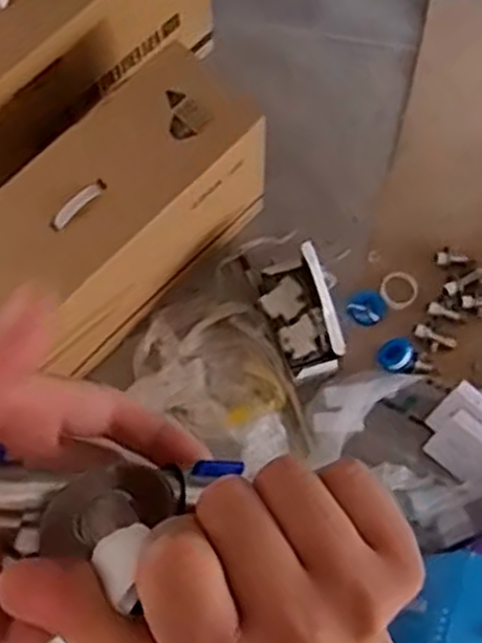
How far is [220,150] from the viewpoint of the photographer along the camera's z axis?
1296mm

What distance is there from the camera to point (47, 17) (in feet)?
4.37

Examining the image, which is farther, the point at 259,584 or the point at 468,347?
the point at 468,347

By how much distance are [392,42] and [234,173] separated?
2.019ft

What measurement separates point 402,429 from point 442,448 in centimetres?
8.9

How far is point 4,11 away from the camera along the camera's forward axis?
1.34 metres

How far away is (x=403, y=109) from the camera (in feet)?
5.58

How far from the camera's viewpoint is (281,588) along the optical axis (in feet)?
0.79

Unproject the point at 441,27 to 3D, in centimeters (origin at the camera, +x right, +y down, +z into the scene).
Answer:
(43.7, -63.6, 175.8)

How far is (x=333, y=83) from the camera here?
1741 millimetres

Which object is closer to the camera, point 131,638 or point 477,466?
point 131,638

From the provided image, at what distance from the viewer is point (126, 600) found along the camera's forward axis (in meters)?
0.25

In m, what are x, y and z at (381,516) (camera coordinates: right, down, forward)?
(0.046, 0.063, 0.257)

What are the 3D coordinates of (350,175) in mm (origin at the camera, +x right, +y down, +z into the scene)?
(226, -299, 1663)

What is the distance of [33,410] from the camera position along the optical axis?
11.76 inches

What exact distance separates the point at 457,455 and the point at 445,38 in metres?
0.92

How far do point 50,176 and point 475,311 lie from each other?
32.34 inches

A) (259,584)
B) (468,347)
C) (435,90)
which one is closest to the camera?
(259,584)

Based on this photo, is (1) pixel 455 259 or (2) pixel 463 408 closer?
(2) pixel 463 408

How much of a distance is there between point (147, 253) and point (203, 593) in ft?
3.66

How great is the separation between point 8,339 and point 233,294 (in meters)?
1.35

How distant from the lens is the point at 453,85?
5.658 feet

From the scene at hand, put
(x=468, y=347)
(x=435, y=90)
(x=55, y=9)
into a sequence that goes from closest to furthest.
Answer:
(x=55, y=9)
(x=468, y=347)
(x=435, y=90)
